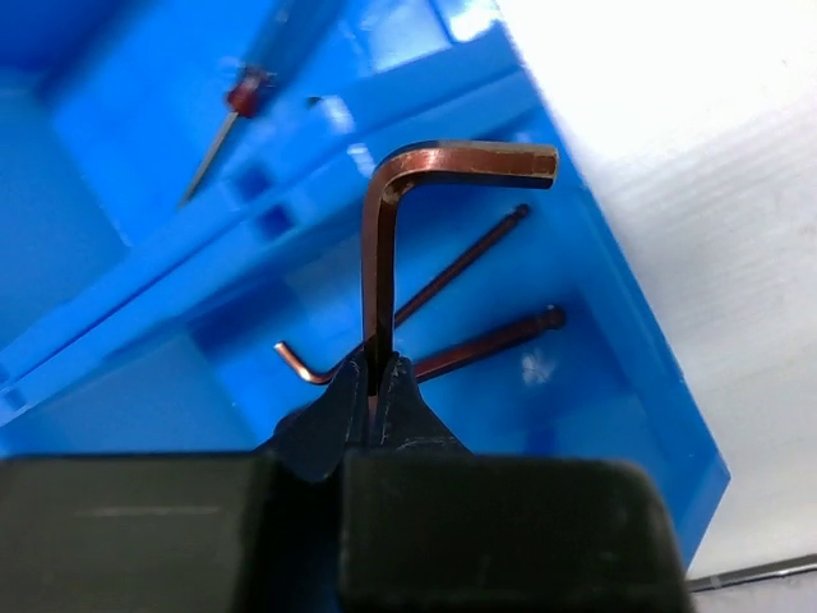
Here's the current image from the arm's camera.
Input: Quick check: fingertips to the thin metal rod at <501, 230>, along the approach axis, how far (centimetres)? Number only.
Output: 8.1
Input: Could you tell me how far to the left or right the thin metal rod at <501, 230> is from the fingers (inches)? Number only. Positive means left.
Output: -1.9
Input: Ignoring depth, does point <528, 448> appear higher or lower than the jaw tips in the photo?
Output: Lower.
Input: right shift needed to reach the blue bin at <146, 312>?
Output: No.
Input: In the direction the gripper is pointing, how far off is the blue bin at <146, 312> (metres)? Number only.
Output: 0.012
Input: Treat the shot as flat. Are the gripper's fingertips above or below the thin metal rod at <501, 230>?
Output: Below.
